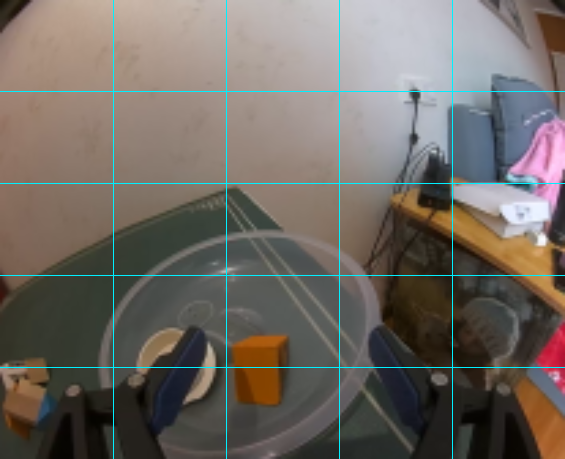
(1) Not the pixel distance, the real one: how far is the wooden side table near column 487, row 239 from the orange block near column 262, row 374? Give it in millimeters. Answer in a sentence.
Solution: The Euclidean distance from the wooden side table near column 487, row 239 to the orange block near column 262, row 374 measures 533 mm.
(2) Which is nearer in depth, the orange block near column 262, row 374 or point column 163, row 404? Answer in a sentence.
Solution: Of the orange block near column 262, row 374 and point column 163, row 404, the lower depth value goes to point column 163, row 404.
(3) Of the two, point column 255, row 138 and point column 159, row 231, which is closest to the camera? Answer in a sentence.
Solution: Depth-wise, of point column 255, row 138 and point column 159, row 231, the nearer is point column 159, row 231.
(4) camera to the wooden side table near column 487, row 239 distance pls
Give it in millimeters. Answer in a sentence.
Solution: The wooden side table near column 487, row 239 sits 398 mm from the camera.
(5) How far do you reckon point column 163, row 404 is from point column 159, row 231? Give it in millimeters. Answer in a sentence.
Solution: From point column 163, row 404 to point column 159, row 231 it is 408 mm.
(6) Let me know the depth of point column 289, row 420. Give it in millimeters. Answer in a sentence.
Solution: The image puts point column 289, row 420 at a depth of 115 mm.
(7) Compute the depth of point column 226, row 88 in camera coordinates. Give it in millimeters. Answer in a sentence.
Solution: In camera coordinates, point column 226, row 88 has a depth of 471 mm.
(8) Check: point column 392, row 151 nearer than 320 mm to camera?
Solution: No.
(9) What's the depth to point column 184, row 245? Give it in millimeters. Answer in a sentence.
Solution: In camera coordinates, point column 184, row 245 has a depth of 346 mm.
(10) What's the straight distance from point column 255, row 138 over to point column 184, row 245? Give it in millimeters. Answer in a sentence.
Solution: The vector from point column 255, row 138 to point column 184, row 245 has a length of 309 mm.
